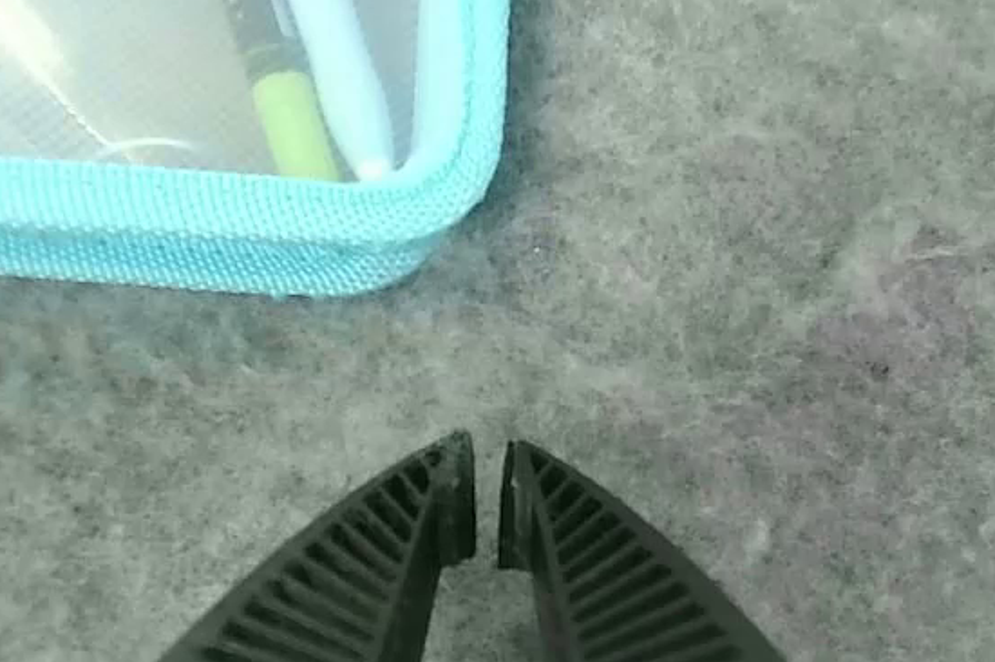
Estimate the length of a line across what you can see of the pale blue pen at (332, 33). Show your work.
True span: about 1.1 cm
Endpoints: (302, 43), (359, 25)
Span in the image = sqrt((359 - 302)^2 + (43 - 25)^2) = 60 px
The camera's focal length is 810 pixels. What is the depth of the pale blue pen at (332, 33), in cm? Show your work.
Depth = focal length * true span / span in the image = 810 * 1.1 / 60 = 14.9 cm
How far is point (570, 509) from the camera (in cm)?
11.3
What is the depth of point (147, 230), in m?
0.123
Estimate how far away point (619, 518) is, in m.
0.110
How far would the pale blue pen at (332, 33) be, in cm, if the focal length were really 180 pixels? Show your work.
Depth = focal length * true span / span in the image = 180 * 1.1 / 60 = 3.3 cm
